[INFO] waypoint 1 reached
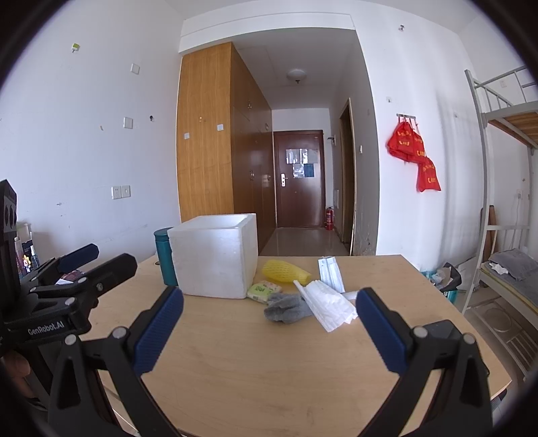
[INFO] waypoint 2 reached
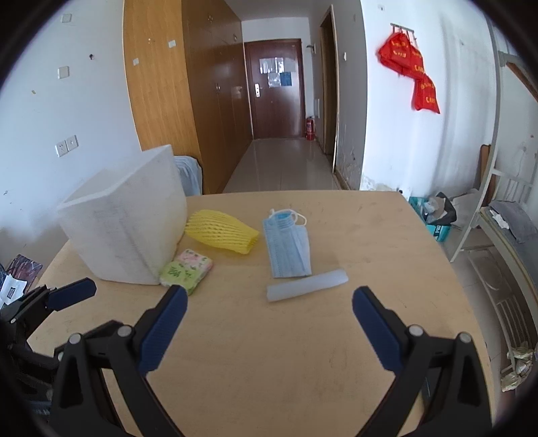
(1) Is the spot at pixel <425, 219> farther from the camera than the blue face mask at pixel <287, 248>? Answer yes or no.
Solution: yes
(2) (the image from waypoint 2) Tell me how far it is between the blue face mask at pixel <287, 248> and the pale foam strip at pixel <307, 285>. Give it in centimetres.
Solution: 5.4 centimeters
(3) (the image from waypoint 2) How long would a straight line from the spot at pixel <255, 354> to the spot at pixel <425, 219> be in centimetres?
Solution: 163.7 centimeters
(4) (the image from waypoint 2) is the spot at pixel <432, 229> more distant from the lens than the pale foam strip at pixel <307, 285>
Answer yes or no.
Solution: yes
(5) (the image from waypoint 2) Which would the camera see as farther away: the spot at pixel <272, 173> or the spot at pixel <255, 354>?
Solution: the spot at pixel <272, 173>
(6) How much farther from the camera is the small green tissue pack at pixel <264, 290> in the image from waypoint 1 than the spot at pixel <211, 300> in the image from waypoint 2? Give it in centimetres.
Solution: 17.1 centimeters
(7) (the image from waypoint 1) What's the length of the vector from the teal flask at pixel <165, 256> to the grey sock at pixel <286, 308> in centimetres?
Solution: 33.1 centimeters
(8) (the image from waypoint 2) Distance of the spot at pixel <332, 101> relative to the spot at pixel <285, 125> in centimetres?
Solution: 141.7 centimeters
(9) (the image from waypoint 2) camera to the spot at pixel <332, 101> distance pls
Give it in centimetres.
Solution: 224.7 centimeters
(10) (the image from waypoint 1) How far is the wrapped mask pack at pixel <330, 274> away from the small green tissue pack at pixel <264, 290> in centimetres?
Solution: 14.6 centimeters
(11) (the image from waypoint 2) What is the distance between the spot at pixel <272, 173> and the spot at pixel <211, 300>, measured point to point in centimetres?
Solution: 224.2 centimeters
